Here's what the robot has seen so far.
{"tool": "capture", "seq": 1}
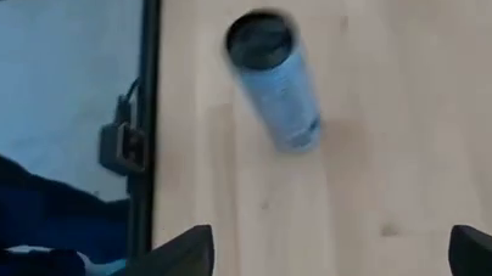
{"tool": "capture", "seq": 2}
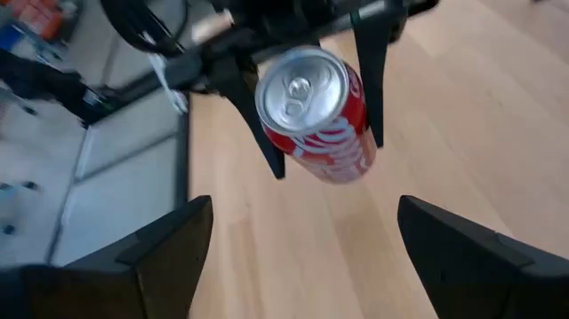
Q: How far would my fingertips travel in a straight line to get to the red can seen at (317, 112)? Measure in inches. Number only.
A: 2.7
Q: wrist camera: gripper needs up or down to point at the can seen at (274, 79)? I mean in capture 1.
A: up
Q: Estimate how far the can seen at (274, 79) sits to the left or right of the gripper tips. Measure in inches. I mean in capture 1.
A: 1.1 left
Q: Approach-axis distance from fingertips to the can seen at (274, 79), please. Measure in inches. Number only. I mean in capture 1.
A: 7.7
